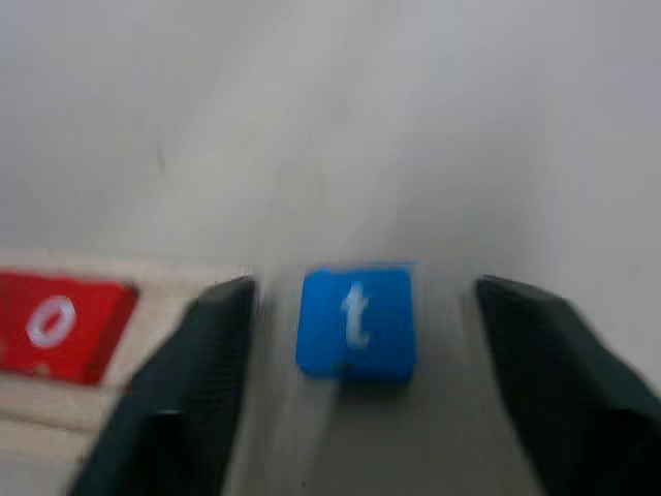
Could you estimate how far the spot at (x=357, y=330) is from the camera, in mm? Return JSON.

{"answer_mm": 104}

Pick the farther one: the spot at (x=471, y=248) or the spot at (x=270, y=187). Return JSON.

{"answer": "spot at (x=270, y=187)"}

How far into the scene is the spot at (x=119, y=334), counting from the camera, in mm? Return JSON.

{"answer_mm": 118}

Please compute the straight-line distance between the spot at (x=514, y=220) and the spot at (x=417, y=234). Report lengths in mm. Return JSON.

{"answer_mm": 30}

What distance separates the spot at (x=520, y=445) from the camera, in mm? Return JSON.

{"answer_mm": 88}

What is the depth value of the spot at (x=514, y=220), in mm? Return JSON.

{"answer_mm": 126}

